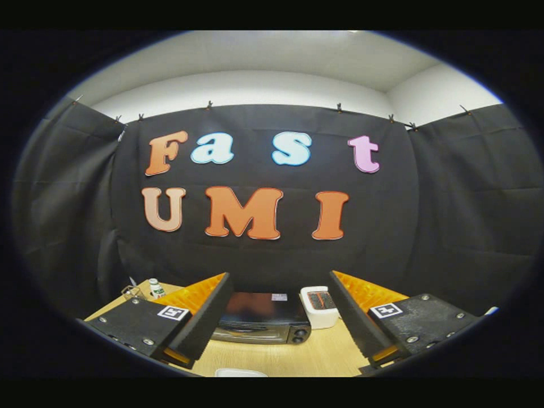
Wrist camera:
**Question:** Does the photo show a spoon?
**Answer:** no

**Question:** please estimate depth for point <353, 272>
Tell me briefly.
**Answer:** Point <353, 272> lies at roughly 36.9 inches from the camera.

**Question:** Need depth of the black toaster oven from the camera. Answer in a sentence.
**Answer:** The camera sees the black toaster oven at a depth of 17.5 inches.

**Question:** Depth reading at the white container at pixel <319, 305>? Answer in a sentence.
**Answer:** The depth of the white container at pixel <319, 305> is 23.6 inches.

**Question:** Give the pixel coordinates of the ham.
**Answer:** I can't see the ham here.

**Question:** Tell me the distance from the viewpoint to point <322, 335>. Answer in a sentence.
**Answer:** The distance from the camera to point <322, 335> comes out to 20.0 inches.

